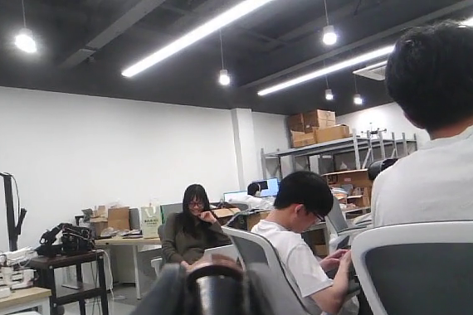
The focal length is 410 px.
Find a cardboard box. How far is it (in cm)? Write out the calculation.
Location: (340, 132)
Endpoints: (315, 136), (349, 130)
Size in pixels = sqrt((349 - 315)^2 + (136 - 130)^2) = 35 px
Actual size: about 58.3 cm
Distance = focal length * actual size / size in pixels = 410 * 58.3 / 35 = 682.9 cm
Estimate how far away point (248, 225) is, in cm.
395.1
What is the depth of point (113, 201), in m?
5.793
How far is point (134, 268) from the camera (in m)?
5.588
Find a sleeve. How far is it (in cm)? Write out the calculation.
Location: (310, 277)
Endpoints: (295, 245), (318, 290)
Size in pixels = sqrt((318 - 295)^2 + (290 - 245)^2) = 51 px
Actual size: about 20.0 cm
Distance = focal length * actual size / size in pixels = 410 * 20.0 / 51 = 160.8 cm
